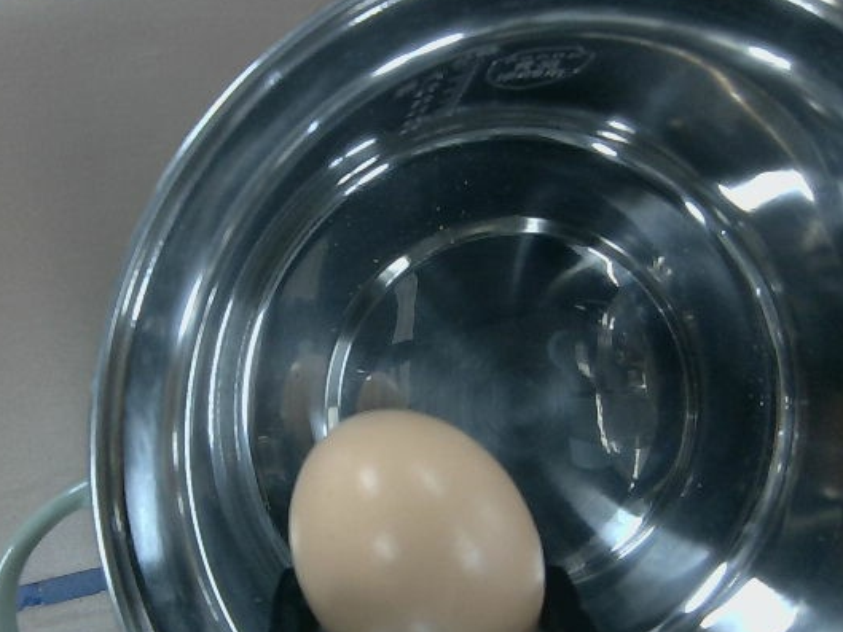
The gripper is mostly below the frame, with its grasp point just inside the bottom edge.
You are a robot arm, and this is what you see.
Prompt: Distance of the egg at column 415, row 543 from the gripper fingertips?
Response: 3.2 cm

